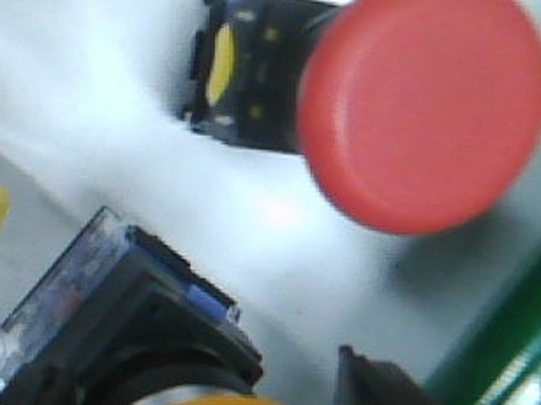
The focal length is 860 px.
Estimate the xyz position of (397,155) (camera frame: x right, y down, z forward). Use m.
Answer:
(0.018, -0.007, 0.126)

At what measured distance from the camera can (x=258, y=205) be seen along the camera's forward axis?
0.203m

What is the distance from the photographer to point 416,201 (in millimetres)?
129

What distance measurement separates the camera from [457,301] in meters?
0.229

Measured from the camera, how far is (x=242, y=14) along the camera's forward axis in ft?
0.492

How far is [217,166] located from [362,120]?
7.9cm

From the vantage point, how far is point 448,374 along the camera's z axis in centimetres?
16.1

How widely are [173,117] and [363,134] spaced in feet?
0.252

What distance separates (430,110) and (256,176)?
8.1 centimetres

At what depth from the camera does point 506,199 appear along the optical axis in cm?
22.6

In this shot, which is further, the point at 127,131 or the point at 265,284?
the point at 265,284

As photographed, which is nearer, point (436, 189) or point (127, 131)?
point (436, 189)

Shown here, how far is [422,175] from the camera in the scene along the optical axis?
0.128 m

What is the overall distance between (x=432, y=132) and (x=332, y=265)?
0.092 meters

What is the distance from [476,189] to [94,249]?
2.94 inches

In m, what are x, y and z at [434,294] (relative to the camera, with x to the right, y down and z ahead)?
(0.042, 0.024, 0.226)

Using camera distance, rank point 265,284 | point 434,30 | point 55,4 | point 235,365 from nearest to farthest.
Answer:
point 434,30, point 235,365, point 55,4, point 265,284

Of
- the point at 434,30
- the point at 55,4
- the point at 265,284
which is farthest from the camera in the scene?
the point at 265,284

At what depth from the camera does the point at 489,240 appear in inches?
8.96

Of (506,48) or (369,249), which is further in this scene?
(369,249)

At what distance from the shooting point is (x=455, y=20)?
123mm

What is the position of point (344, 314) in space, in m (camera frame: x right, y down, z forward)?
(0.019, 0.028, 0.219)

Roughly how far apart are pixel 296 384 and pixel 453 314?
0.046 meters
